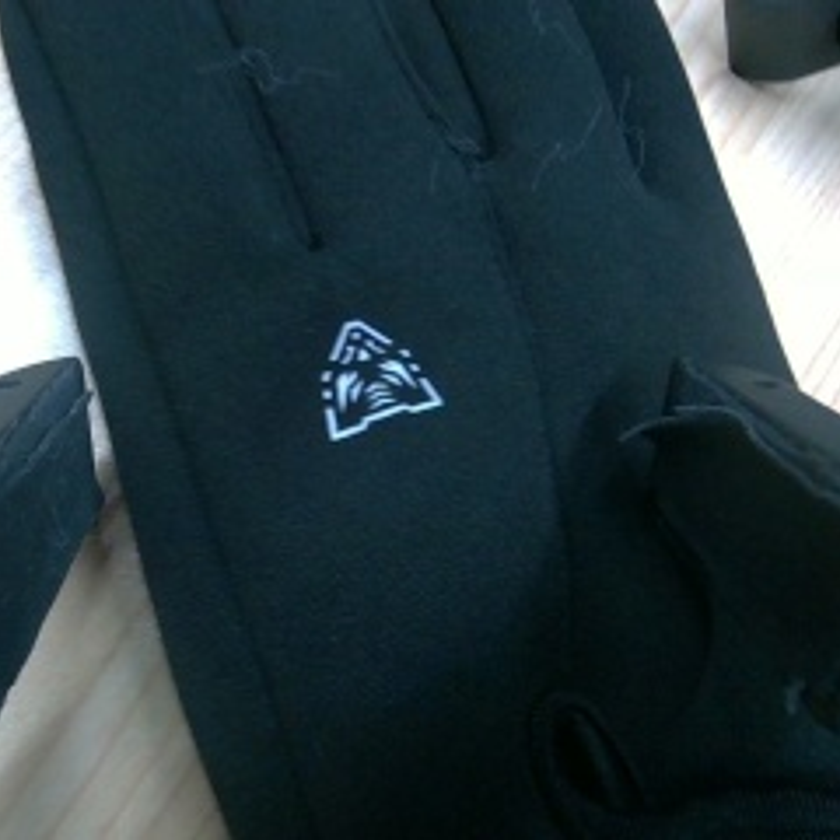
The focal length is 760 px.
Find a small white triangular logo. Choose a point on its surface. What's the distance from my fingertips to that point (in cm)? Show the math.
Where the fingertips would meet: at (390, 434), depth: about 11.2 cm
Small white triangular logo: at (372, 379), depth: about 9.7 cm
Ahead = object depth - fingertip depth = 9.7 - 11.2 = -1.5 cm
Right of the fingertips: about -0.3 cm
Down from the fingertips: about -0.7 cm
Straight-line distance = sqrt(ahead^2 + right^2 + down^2) = sqrt((-1.5)^2 + (-0.3)^2 + (-0.7)^2) = 1.7 cm
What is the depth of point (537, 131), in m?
0.117
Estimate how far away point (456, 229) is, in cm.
10.7
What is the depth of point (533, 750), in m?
0.090
